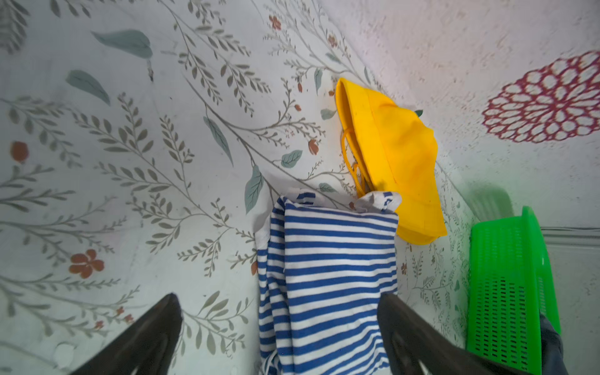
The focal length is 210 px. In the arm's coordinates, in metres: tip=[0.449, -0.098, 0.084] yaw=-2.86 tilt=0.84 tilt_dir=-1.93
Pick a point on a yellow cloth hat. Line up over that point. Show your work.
Yellow cloth hat: at (392, 145)
Going straight down, the gripper lands at: (222, 274)
Gap right in the image ≈ 0.215 m
Gap up in the image ≈ 0.131 m
Image right, in the arm's axes = (cos(yaw), sin(yaw)) = (cos(-2.86), sin(-2.86)) = (-0.961, -0.278)
Image up, in the arm's axes = (-sin(yaw), cos(yaw)) = (0.278, -0.961)
Move = gap right · image right + gap up · image up = 0.215 · (-0.961, -0.278) + 0.131 · (0.278, -0.961) = (-0.170, -0.186) m
Target = tip + move = (0.449, -0.098) + (-0.170, -0.186) = (0.279, -0.284) m
Length of the move = √((-0.170)² + (-0.186)²) = 0.252 m
Lined up already (within 0.02 m)? 0.252 ≥ 0.02, so no
